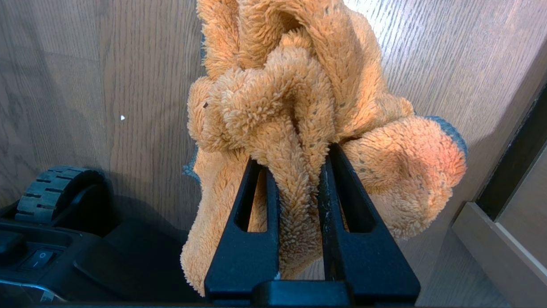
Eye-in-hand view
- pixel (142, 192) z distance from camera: 457 mm.
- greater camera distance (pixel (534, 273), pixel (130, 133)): Pixel (130, 133).
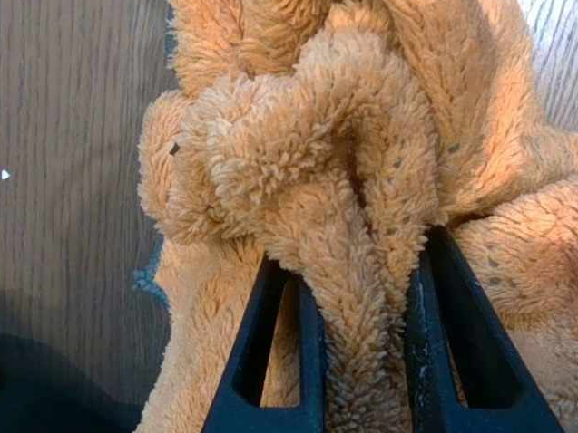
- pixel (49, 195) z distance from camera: 420 mm.
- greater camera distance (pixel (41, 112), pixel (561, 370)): Pixel (41, 112).
